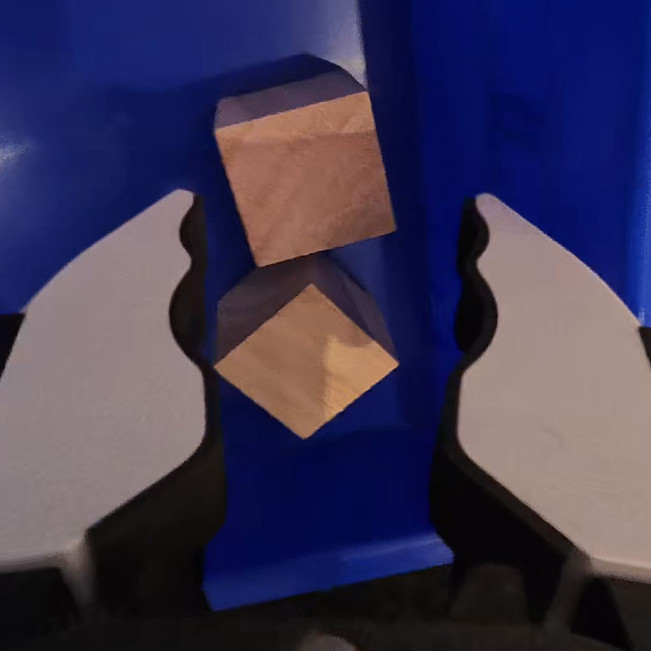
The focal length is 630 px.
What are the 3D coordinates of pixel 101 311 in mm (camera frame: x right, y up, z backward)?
(-33, 3, -93)

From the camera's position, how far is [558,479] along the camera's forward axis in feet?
0.238

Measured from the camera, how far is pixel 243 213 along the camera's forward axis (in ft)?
0.512

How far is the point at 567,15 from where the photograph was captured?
104 millimetres

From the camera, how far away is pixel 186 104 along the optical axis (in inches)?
7.00

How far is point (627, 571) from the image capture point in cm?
6.5

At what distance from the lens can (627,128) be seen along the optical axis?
0.320 ft

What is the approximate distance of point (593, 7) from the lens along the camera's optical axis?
0.317 ft

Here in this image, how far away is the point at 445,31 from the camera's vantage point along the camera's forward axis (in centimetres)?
15.3

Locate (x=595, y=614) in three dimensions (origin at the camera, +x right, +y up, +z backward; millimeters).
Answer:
(26, -27, -65)

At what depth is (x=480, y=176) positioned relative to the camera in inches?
6.11
